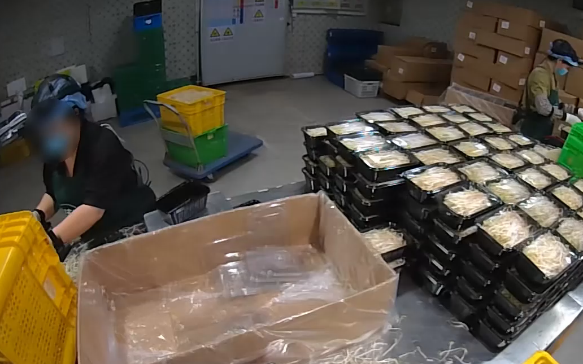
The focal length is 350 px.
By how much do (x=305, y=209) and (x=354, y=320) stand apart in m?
0.396

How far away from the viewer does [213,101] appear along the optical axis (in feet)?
9.114

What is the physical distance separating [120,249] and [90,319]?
0.221 meters

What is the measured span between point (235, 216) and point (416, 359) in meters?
0.631

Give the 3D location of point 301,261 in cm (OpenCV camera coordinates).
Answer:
(2.8, 24.5, 106.1)

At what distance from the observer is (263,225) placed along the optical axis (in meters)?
1.009

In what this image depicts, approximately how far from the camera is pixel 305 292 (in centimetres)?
94.5

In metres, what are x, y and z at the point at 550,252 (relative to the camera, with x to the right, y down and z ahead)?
(0.596, 0.150, 0.629)

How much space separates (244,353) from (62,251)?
28.41 inches

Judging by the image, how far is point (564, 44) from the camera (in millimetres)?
1937

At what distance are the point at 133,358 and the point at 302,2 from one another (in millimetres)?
6829

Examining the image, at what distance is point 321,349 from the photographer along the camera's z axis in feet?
2.414

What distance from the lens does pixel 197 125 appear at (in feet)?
8.905

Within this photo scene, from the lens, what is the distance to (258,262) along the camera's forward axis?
1.022m

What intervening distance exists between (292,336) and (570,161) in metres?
1.783

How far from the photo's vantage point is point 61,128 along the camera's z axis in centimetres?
97.3

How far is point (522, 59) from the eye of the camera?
11.461ft

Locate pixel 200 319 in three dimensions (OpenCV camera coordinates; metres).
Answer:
(-0.257, 0.362, 0.869)
